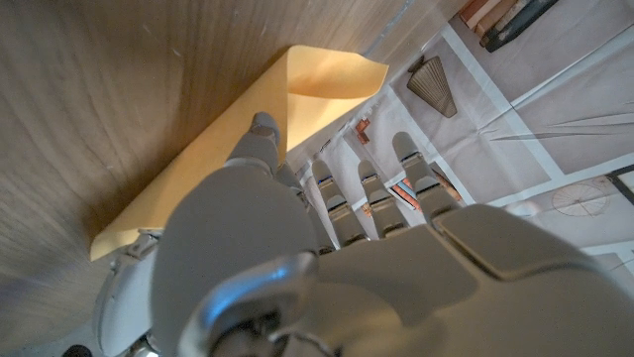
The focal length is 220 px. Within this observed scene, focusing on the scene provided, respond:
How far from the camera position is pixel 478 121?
45.0 centimetres

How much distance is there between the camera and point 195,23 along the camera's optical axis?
10.5 cm

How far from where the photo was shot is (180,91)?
5.30 inches

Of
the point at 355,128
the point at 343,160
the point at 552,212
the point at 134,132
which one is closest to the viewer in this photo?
the point at 134,132

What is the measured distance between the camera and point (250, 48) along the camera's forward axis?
0.467ft

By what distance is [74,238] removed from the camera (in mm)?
195

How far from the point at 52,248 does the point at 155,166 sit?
106mm

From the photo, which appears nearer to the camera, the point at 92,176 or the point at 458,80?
the point at 92,176

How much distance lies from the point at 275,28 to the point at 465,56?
0.446 m

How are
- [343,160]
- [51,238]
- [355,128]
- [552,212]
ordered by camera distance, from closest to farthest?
[51,238] → [552,212] → [355,128] → [343,160]

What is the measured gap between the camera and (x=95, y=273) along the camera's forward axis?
0.306 metres

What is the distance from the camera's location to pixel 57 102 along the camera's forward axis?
0.310 ft

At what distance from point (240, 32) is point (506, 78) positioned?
487mm

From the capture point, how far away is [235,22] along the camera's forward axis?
12.0cm

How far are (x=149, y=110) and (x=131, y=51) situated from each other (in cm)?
4.1

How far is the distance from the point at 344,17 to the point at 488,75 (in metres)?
0.386

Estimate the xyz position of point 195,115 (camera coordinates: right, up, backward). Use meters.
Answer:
(-0.086, 0.047, -0.163)

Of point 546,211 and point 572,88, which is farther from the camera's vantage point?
point 546,211

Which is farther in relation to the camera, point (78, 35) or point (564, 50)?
point (564, 50)

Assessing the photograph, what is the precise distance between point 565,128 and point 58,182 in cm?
63.9

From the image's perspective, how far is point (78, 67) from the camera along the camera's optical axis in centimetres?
8.9

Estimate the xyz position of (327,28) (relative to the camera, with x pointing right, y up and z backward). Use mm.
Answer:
(12, 117, -181)

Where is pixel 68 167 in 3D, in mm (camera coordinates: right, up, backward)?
(-139, 9, -126)
